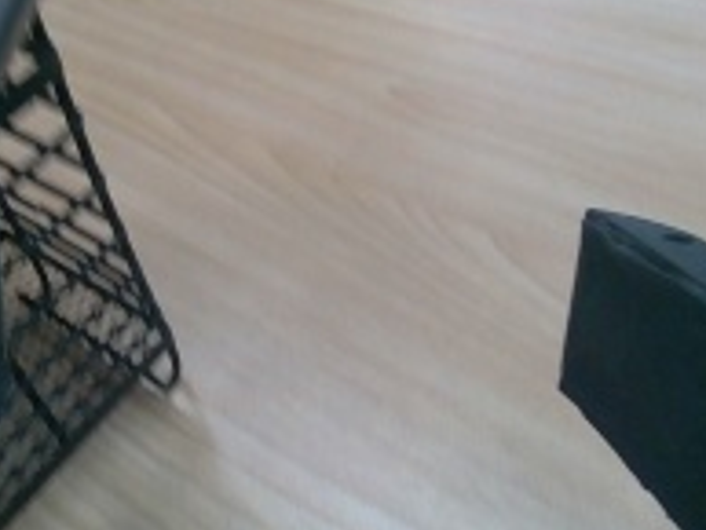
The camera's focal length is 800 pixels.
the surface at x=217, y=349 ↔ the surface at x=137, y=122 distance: 12.9 cm
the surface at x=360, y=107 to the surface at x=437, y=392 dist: 13.6 cm
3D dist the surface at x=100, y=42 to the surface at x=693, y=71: 26.4 cm
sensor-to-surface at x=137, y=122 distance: 33.6 cm
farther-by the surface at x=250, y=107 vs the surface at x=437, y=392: 9.2 cm
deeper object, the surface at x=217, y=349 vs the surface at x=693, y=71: the surface at x=693, y=71
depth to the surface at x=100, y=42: 37.9 cm
